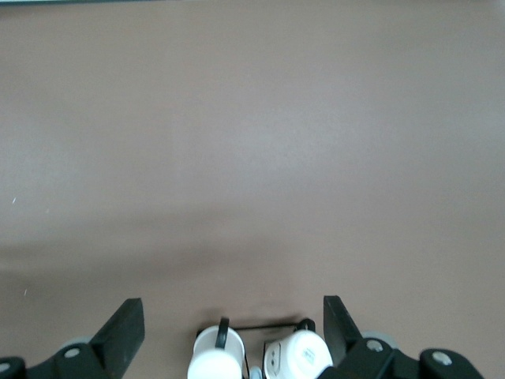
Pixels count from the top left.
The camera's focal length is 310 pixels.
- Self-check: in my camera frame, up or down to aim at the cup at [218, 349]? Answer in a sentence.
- The gripper should go down.
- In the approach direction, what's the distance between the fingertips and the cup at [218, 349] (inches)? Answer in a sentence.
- That'd be 12.2 inches.
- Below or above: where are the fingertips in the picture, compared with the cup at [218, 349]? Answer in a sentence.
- In the picture, the fingertips are above the cup at [218, 349].
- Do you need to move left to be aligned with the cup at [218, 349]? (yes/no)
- yes
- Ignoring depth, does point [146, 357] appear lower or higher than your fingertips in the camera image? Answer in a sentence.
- Point [146, 357] is lower in the camera image.
